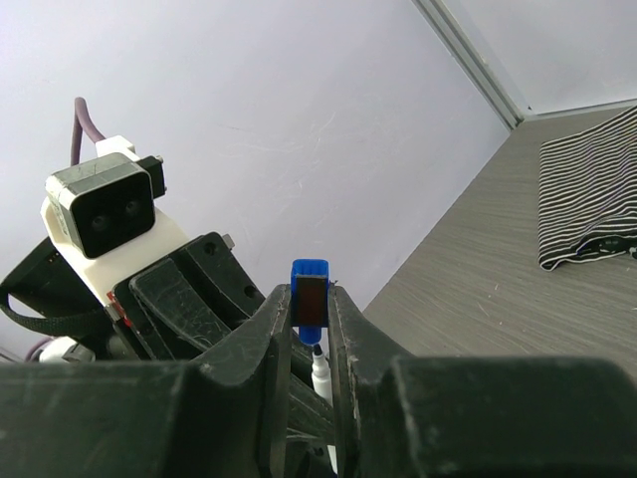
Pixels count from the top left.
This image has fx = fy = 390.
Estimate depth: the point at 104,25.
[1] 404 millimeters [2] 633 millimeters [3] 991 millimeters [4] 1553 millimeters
2
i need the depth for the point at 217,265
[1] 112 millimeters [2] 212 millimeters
2
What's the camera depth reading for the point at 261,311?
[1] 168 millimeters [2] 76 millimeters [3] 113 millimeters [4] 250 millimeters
3
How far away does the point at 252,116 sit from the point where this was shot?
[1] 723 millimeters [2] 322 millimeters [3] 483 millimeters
1
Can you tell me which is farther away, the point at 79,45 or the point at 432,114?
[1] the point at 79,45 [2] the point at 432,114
2
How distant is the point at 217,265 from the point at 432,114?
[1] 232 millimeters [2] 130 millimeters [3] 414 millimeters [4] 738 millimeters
4
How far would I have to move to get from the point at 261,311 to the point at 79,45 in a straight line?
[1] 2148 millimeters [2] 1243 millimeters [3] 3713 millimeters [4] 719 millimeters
4
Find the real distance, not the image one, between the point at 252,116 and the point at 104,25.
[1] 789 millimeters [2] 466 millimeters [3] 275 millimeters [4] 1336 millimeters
3
